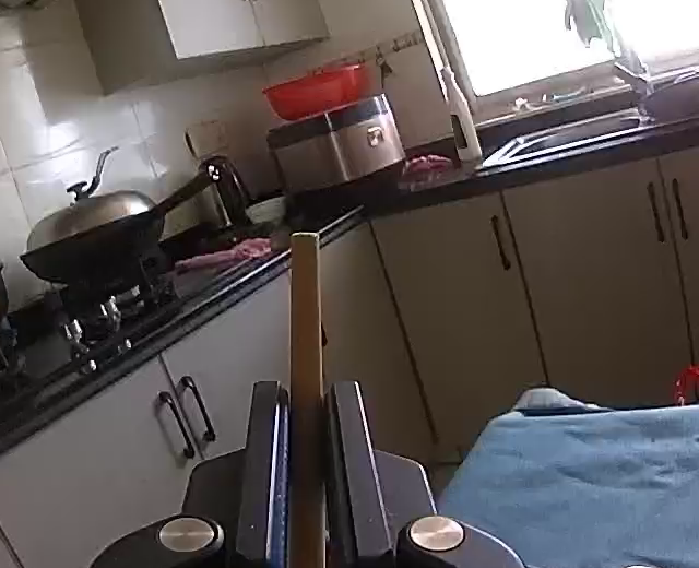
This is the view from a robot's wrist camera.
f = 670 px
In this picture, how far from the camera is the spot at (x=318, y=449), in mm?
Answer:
About 111 millimeters from the camera.
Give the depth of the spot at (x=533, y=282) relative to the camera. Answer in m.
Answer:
The camera is 1.523 meters from the spot at (x=533, y=282).
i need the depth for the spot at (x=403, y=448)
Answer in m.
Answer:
About 1.700 meters.
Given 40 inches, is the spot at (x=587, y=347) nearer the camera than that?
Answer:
No.
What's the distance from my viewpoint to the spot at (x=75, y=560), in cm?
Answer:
The depth is 87.3 centimeters.
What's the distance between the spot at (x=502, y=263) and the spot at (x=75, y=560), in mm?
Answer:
~1107 millimeters
